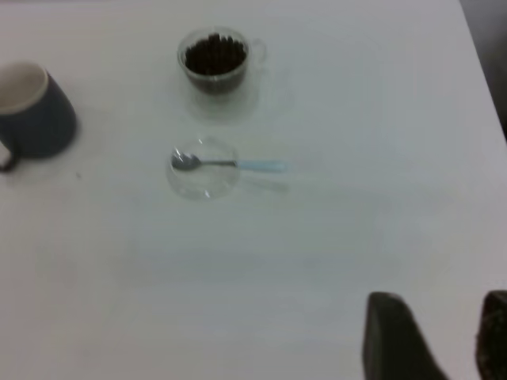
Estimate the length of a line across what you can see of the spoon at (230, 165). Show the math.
Real size ≈ 13.3 cm
Edges: (171, 159), (283, 171)
Size in pixels = √((283 − 171)² + (171 − 159)²) = 113 px
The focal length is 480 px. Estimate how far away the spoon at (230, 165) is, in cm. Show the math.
Depth = focal length × real size ÷ size in pixels = 480 × 13.3 ÷ 113 = 56.5 cm
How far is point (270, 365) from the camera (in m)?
0.45
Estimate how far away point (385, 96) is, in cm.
61.5
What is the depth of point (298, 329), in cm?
46.3
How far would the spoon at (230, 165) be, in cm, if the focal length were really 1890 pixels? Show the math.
Depth = focal length × real size ÷ size in pixels = 1890 × 13.3 ÷ 113 = 222.5 cm
